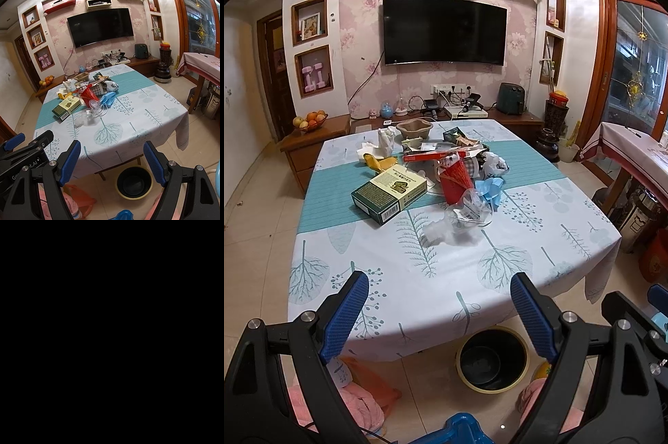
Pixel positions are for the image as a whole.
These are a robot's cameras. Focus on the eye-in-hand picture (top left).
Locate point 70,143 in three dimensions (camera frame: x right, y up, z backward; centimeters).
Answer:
(-14.4, -12.1, -34.3)

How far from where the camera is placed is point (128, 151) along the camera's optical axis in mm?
361

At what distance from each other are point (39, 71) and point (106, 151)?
223.0cm

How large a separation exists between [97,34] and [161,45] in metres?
1.34

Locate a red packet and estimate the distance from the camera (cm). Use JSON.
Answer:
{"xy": [89, 95], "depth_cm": 43.1}

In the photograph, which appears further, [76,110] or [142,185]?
[142,185]

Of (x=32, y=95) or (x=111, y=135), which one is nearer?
(x=111, y=135)

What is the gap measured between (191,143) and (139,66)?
62.08 inches

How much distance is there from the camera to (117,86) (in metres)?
0.50

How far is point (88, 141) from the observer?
1.109ft

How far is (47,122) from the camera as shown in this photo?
45.3 cm

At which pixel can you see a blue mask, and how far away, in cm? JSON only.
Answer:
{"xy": [108, 99], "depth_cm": 46.6}

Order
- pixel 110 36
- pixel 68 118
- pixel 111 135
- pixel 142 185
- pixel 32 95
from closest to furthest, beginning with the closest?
pixel 111 135
pixel 68 118
pixel 142 185
pixel 110 36
pixel 32 95

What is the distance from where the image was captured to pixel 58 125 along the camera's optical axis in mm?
426

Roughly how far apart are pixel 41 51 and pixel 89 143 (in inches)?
86.13

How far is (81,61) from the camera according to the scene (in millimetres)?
1909

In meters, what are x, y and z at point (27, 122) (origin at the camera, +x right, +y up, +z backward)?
(-1.754, -0.242, -1.682)

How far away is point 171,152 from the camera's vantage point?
0.88 meters

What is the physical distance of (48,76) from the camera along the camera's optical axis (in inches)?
71.85
